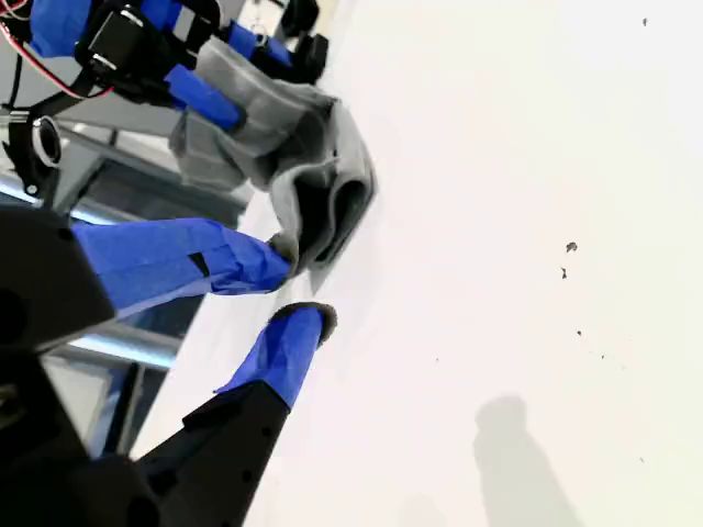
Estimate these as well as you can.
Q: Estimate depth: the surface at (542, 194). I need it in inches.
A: 6.8 inches
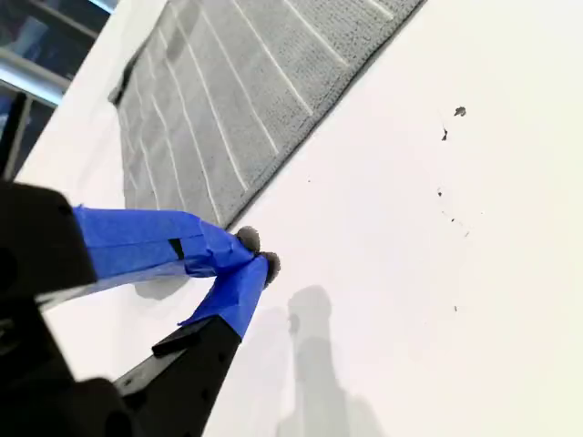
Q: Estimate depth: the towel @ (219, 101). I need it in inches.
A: 10.4 inches
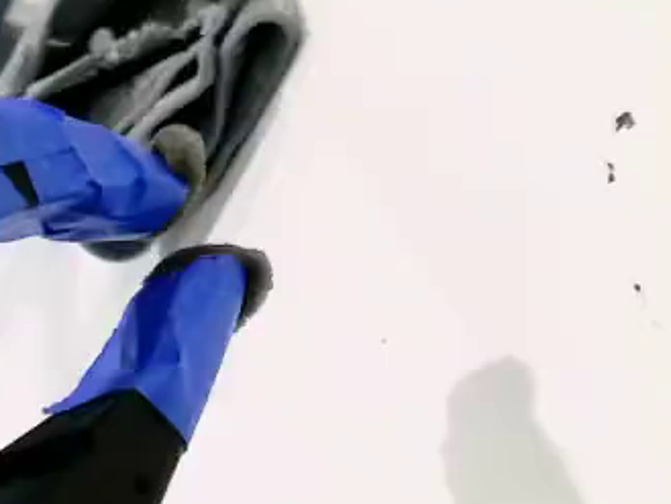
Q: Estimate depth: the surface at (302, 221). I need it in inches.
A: 9.1 inches
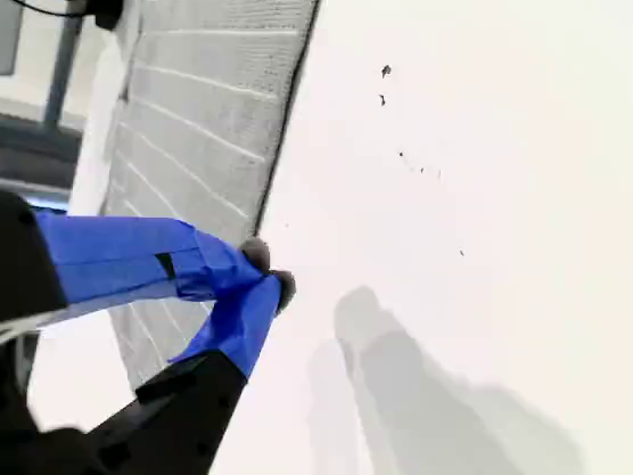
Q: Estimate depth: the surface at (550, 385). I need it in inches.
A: 4.1 inches
